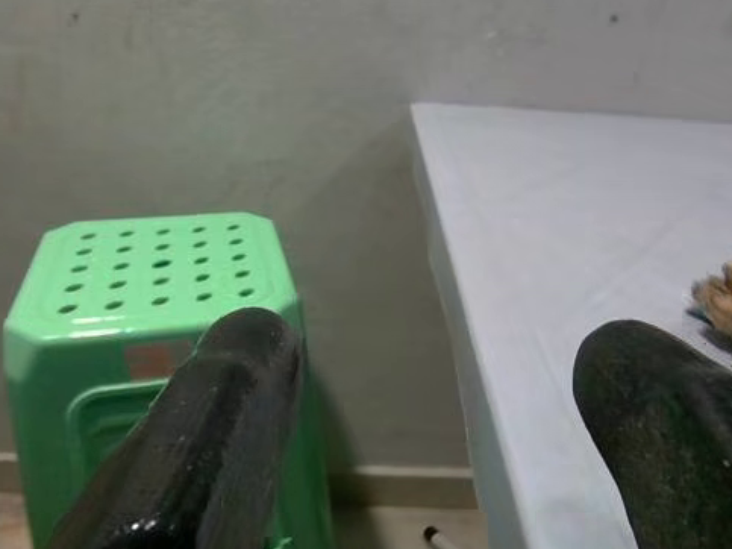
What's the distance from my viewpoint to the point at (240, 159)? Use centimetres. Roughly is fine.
84 cm
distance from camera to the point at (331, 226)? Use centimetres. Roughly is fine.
87 cm
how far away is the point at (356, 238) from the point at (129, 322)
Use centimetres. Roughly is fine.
39 cm
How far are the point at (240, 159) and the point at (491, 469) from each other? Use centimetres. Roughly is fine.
69 cm
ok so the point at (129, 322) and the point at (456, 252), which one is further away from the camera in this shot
the point at (129, 322)
